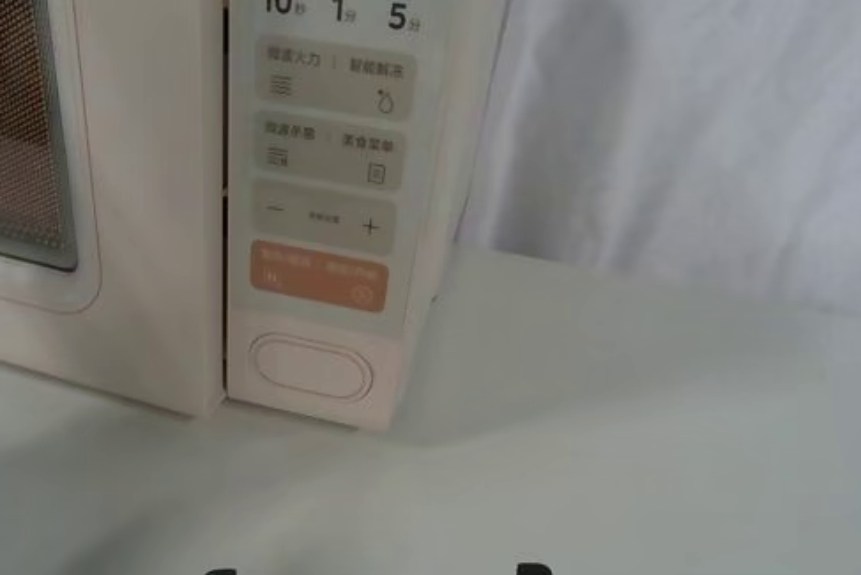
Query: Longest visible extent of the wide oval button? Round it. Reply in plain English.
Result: I'd put the wide oval button at 6 centimeters.
